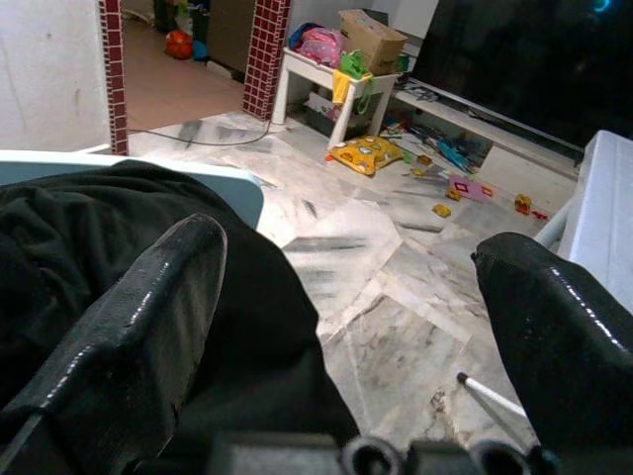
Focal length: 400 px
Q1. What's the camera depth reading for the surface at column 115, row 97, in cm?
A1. About 137.4cm.

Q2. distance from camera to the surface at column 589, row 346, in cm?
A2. About 6.3cm.

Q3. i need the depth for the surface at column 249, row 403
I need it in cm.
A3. About 28.4cm.

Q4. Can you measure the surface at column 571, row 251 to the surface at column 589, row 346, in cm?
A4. About 40.7cm.

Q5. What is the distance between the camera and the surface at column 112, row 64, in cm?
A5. About 131.3cm.

